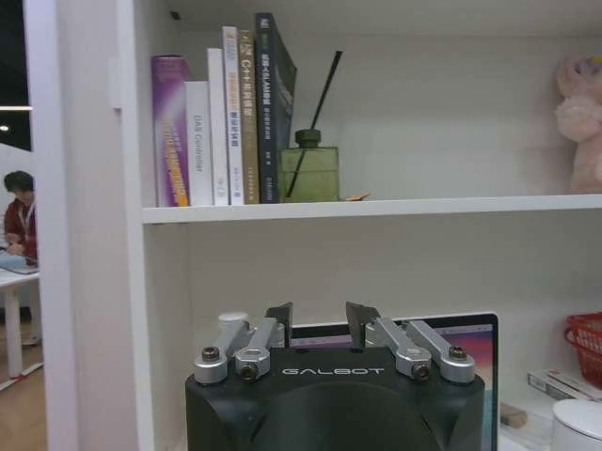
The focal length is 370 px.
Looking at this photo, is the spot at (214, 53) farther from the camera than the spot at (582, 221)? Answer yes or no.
no
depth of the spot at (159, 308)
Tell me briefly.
49.2 cm.
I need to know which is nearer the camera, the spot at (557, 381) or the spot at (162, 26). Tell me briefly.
Looks like the spot at (162, 26).
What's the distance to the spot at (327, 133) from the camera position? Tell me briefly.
Estimated at 69.5 cm.
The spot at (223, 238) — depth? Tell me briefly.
About 68.3 cm from the camera.
